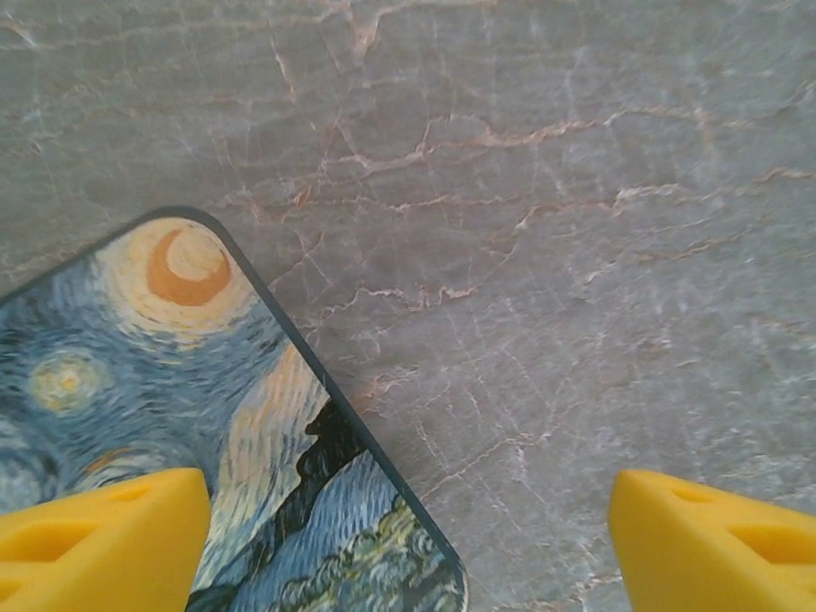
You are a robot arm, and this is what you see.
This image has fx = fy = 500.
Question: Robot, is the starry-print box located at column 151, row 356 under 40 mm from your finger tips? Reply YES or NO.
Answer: NO

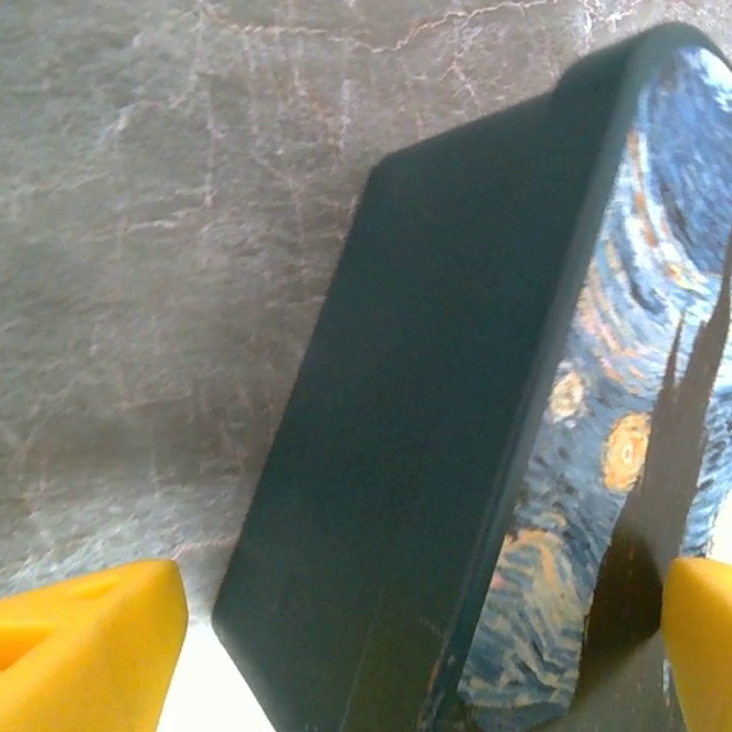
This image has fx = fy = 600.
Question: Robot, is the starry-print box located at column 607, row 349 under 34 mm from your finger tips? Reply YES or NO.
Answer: NO

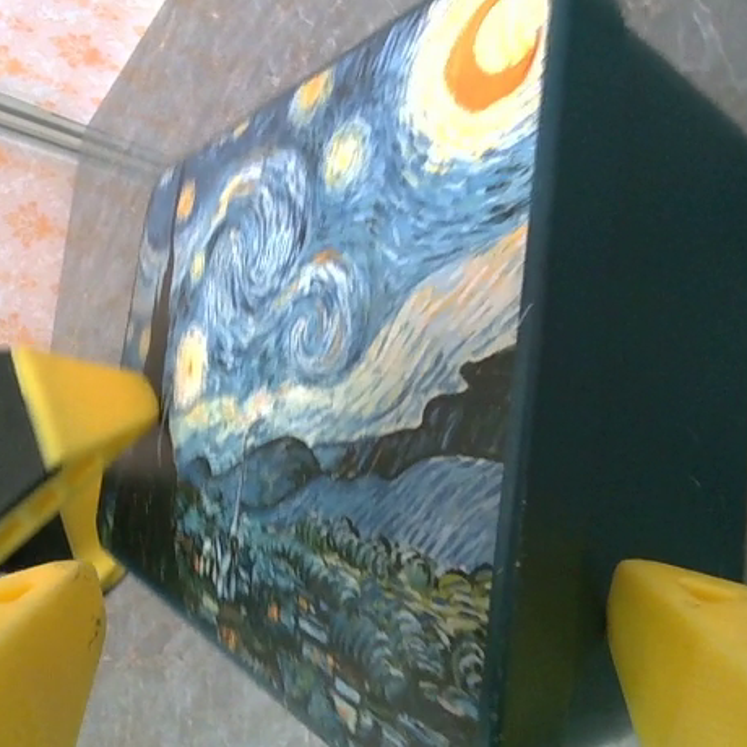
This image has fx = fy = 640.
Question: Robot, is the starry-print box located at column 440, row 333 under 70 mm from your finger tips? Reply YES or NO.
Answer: YES

